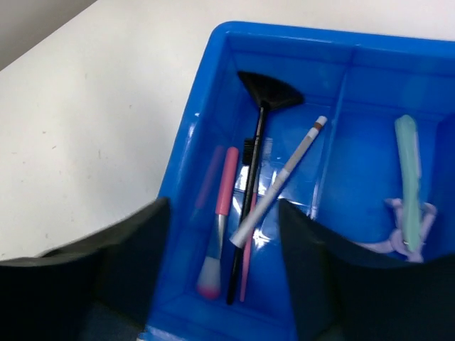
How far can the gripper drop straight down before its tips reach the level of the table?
3.4 inches
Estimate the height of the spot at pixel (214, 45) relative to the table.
3.2 inches
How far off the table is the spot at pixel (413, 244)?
1.2 inches
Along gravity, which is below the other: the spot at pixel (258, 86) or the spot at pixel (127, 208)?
the spot at pixel (127, 208)
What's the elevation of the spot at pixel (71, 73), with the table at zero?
0.0 inches
